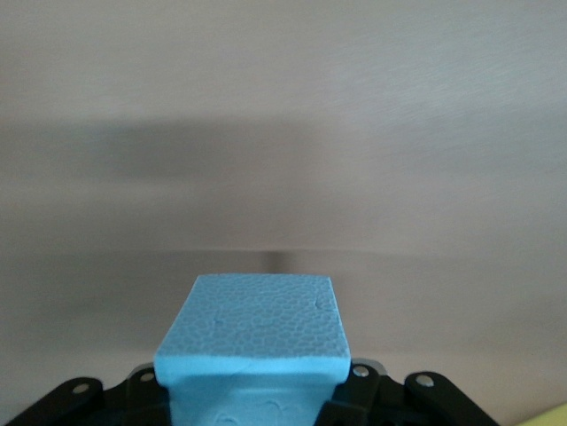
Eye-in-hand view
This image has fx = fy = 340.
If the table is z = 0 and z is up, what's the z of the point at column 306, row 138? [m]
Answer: 0.000
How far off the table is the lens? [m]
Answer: 0.184
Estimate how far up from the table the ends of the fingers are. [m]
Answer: 0.042
